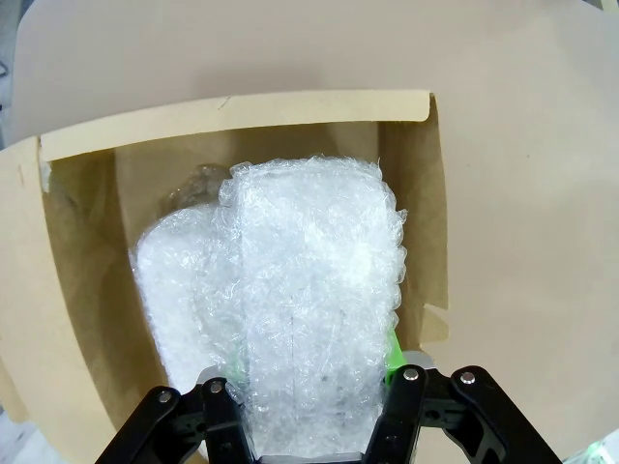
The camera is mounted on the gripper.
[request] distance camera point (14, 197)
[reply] About 134 mm from the camera.
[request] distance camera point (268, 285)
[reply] About 102 mm from the camera.
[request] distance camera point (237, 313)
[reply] About 103 mm from the camera.
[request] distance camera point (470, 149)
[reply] About 232 mm from the camera.
